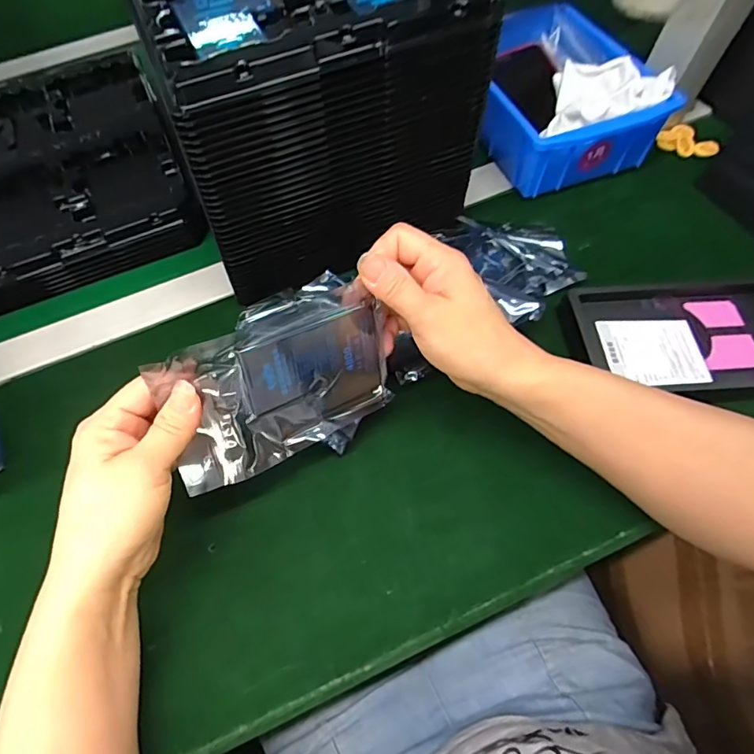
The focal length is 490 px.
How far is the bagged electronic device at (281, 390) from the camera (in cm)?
30.0
